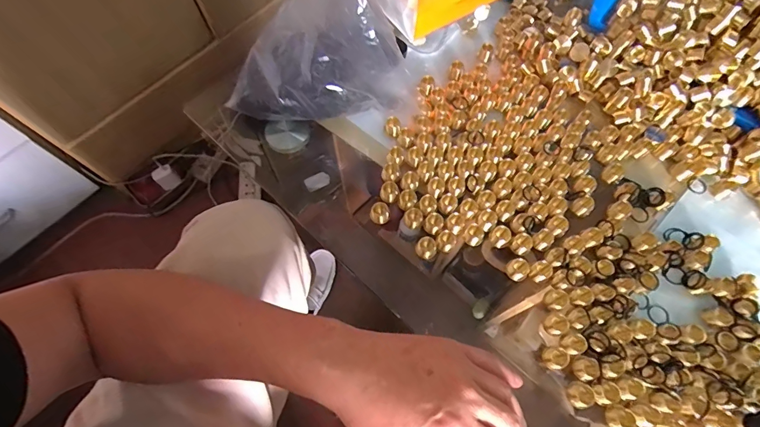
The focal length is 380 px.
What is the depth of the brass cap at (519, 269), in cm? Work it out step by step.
Edge pixels: (505, 269), (530, 269)
Real span ~ 2.5 cm
Span in pixels = 530 - 505 = 25 px
Depth = focal length * real span / span in pixels = 380 * 2.5 / 25 = 38.0 cm
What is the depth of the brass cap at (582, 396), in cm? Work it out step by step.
Edge pixels: (566, 395), (594, 395)
Real span ~ 2.6 cm
Span in pixels = 594 - 566 = 28 px
Depth = focal length * real span / span in pixels = 380 * 2.6 / 28 = 35.3 cm
